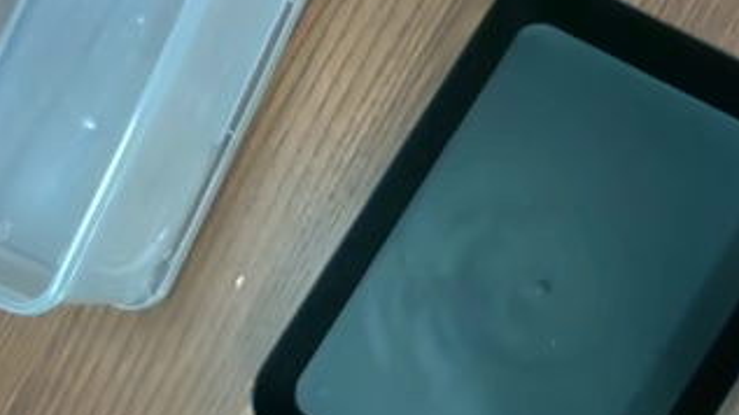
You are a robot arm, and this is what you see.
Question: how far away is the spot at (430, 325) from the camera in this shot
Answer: 394 mm

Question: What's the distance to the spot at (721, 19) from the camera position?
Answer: 398 mm

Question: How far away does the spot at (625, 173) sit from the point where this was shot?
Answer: 390 mm

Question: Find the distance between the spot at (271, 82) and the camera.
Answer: 441 mm

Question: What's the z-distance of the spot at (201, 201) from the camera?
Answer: 427 mm

